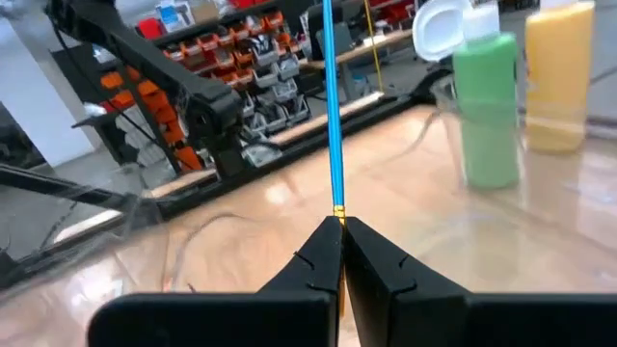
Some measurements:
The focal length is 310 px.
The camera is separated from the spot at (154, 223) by 0.474 m.
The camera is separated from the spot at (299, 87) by 2.162 m.
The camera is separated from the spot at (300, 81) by 2.152 m.
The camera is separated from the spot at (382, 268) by 0.068 m.
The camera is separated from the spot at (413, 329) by 0.049 m.
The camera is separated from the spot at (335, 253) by 0.075 m.
